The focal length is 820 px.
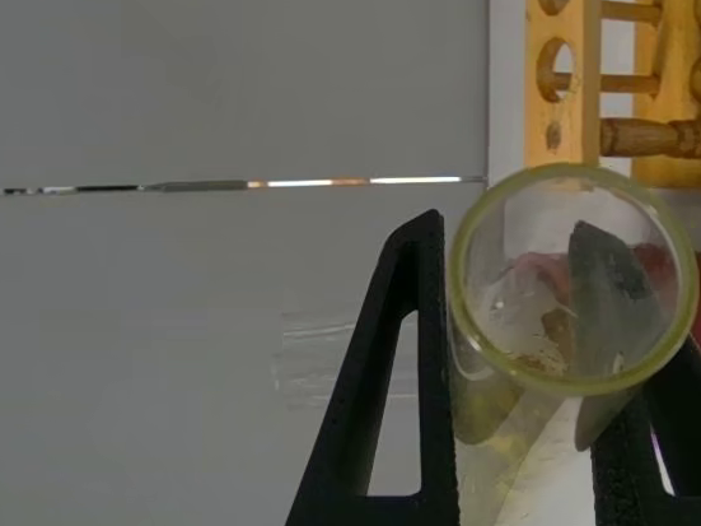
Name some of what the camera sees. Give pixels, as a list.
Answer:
- tube [524,331]

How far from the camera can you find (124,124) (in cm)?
43.5

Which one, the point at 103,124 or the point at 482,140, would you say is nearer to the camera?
the point at 103,124

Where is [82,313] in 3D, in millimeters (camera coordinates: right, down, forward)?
(-137, 27, 442)

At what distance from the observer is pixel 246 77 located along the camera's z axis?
45.4 cm

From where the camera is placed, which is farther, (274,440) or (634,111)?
(274,440)

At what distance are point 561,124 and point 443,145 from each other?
0.219m

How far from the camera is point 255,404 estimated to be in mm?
483

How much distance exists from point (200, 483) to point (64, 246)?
15.3 cm

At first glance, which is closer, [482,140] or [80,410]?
[80,410]

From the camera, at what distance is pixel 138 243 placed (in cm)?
44.7

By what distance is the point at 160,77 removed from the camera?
0.438 meters

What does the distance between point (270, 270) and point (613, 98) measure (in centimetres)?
21.1

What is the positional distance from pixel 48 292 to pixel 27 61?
114mm

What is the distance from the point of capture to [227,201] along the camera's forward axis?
0.460 m

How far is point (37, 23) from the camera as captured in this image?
414 millimetres

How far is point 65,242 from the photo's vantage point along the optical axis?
433 millimetres

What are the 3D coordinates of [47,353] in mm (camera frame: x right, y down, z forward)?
(-154, 47, 439)
